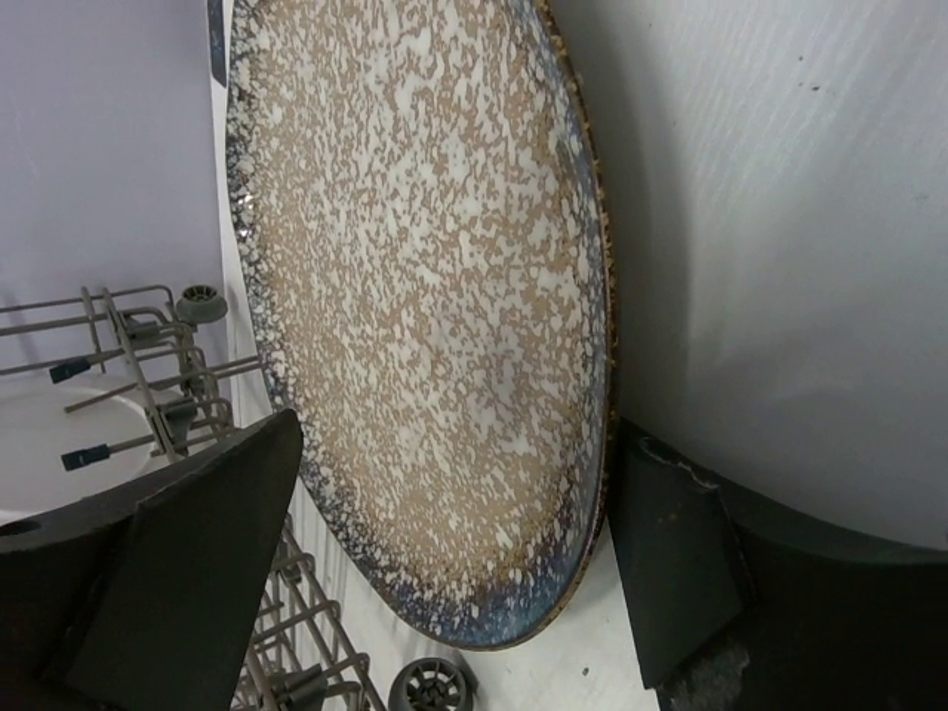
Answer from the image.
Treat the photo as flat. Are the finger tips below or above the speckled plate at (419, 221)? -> below
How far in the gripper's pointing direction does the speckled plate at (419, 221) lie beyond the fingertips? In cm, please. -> 7.5 centimetres
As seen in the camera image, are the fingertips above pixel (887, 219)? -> no
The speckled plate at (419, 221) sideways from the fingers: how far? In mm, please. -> left: 12 millimetres
